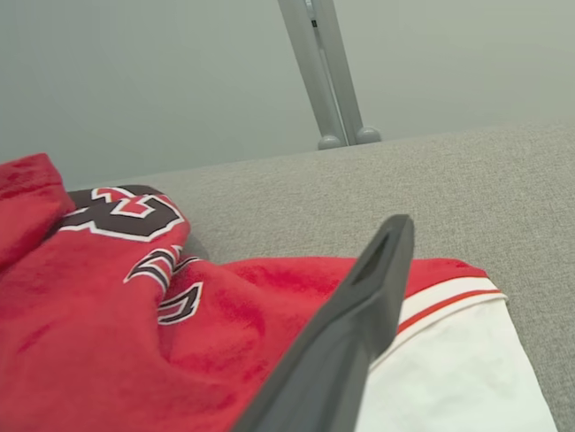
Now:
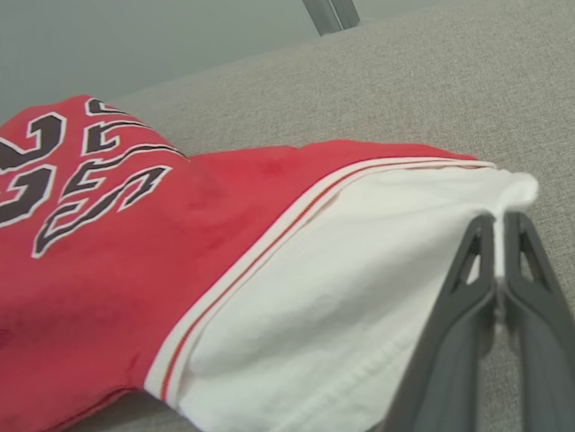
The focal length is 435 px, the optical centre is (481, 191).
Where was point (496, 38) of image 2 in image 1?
[502, 184]
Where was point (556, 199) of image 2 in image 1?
[560, 385]
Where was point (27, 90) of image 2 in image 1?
[11, 152]
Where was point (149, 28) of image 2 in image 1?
[153, 110]
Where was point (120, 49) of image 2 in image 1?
[118, 125]
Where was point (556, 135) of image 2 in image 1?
[561, 305]
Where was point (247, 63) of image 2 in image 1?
[247, 171]
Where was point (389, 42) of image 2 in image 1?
[395, 171]
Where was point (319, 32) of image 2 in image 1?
[322, 134]
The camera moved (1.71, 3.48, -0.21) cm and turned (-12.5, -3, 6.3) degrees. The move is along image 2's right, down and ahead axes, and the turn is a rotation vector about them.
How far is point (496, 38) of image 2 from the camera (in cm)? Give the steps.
Match in image 1: (502, 184)
Lens distortion: small
Corrected for the turn = (502, 184) rotated by (12.5, 3, -6.3) degrees = (520, 83)
Disparity in y = 83 − 38 = 45 px
Pixels from centre = 83 − 191 = -108 px
Depth = (focal length × move down − pixels from centre × move ahead) / disparity = (435 × 3.48 − (-108) × (-0.21)) / 45 = (1513.8 − 22.68) / 45 = 1491.12 / 45 = 33.1 cm
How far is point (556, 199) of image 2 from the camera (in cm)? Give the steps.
Match in image 1: (560, 385)
Lens distortion: small
Corrected for the turn = (560, 385) rotated by (12.5, 3, -6.3) degrees = (592, 271)
Disparity in y = 271 − 199 = 72 px
Pixels from centre = 271 − 191 = 80 px
Depth = (focal length × move down − pixels from centre × move ahead) / disparity = (435 × 3.48 − 80 × (-0.21)) / 72 = (1513.8 − (-16.8)) / 72 = 1530.6 / 72 = 21.3 cm
